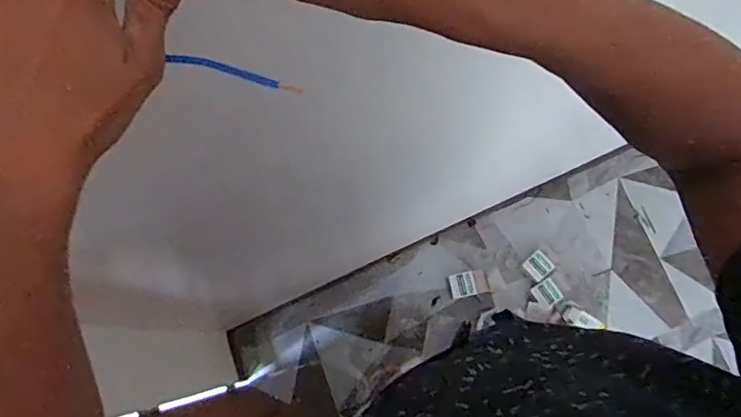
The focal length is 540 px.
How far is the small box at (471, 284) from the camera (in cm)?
183.0
